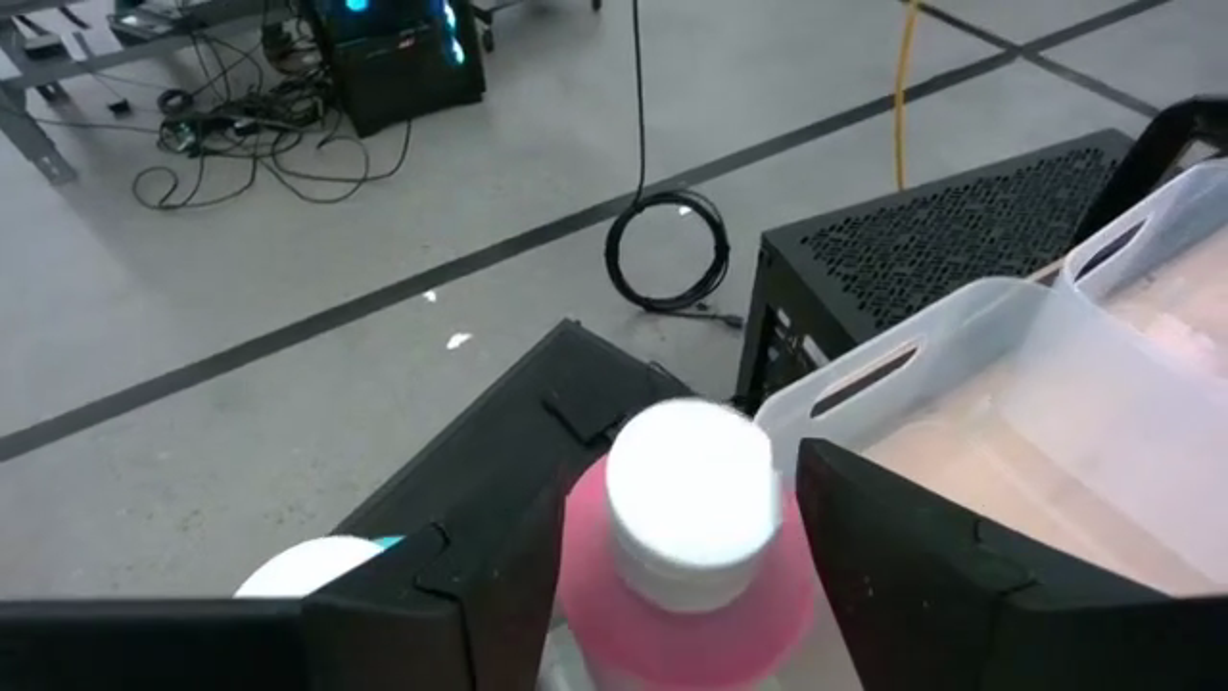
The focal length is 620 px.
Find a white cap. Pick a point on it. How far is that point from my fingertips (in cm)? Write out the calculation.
Where the fingertips would meet: at (676, 460), depth ≈ 11.0 cm
White cap: at (693, 480), depth ≈ 9.0 cm
Forward = object depth − fingertip depth = 9.0 − 11.0 = -2.0 cm
Right of the fingertips ≈ 0.1 cm
Down from the fingertips ≈ 0.0 cm
Total distance = √(forward² + right² + down²) = √((-2.0)² + 0.1² + 0.0²) = 2.0 cm
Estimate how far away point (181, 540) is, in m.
1.170
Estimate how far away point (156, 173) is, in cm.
196.2
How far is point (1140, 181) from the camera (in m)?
0.437
